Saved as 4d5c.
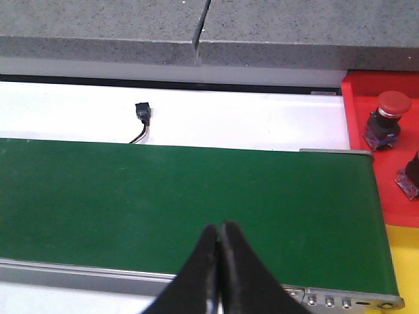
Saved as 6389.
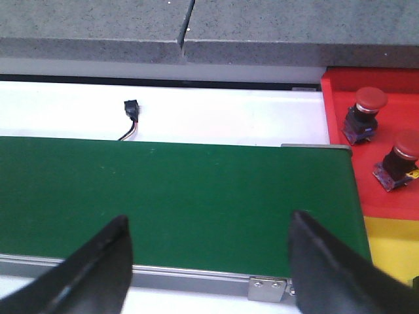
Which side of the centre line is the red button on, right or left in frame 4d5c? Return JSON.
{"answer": "right"}
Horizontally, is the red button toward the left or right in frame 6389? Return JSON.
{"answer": "right"}
